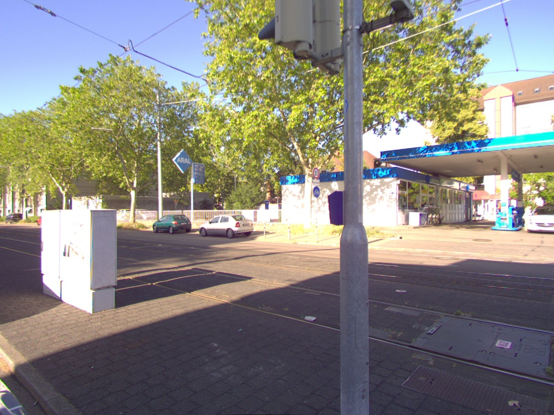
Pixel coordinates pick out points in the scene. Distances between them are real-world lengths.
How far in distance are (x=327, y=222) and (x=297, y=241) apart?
8.25 m

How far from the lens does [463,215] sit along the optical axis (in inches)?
1521

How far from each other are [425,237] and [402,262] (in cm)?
982

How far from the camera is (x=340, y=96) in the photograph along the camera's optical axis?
1.88 metres

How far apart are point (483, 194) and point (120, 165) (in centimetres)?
4750

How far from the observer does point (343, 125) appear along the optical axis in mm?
1911

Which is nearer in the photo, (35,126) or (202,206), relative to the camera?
(35,126)

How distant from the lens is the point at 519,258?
37.1ft

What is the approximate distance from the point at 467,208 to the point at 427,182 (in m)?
18.5

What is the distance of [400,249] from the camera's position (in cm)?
1475

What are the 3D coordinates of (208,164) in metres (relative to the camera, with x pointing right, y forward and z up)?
(-11.01, 54.84, 6.77)

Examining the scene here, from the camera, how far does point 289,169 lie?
64.1 m

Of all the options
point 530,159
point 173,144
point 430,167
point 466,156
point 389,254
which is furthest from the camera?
point 173,144

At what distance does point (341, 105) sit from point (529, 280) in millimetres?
6920

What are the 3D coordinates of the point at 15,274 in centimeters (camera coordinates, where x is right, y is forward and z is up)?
(-594, 758, -149)

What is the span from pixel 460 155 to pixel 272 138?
1172cm

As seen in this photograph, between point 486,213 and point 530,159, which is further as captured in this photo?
point 486,213

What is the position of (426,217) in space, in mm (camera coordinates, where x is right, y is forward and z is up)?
(10446, 24697, -643)

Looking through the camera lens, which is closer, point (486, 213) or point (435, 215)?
point (435, 215)

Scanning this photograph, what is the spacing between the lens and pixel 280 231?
887 inches

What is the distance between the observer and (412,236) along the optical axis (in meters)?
18.7

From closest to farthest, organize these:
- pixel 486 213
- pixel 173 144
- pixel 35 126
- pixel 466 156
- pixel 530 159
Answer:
pixel 466 156 < pixel 530 159 < pixel 173 144 < pixel 35 126 < pixel 486 213

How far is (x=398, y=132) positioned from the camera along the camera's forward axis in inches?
823
